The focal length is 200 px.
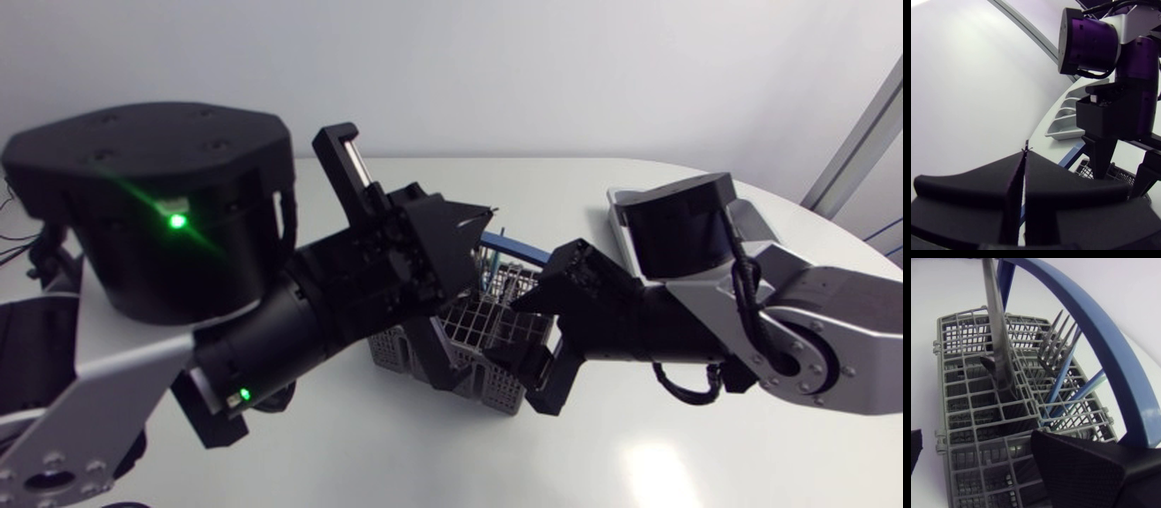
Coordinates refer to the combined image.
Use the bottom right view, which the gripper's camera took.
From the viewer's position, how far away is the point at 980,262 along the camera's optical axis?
775mm

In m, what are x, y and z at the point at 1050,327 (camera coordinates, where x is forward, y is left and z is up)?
(0.255, -0.022, 0.071)

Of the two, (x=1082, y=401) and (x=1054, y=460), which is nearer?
(x=1054, y=460)

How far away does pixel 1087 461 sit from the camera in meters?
0.061

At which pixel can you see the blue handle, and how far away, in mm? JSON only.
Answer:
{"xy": [1106, 358], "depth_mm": 79}

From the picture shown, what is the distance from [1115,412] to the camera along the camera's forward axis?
0.374 m

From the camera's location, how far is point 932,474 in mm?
201

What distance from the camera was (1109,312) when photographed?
0.675 meters

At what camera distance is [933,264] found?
656 millimetres

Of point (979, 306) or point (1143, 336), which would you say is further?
point (1143, 336)

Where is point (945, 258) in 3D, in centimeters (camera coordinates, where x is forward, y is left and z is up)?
(73.8, 37.8, 59.2)

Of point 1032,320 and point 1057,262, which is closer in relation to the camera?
point 1032,320

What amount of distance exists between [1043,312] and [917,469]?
0.498m

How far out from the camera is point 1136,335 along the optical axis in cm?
63.1

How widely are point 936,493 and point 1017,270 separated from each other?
2.876ft

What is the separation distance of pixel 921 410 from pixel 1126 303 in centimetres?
68.2

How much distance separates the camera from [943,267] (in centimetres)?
64.8

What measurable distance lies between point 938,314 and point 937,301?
0.069 metres
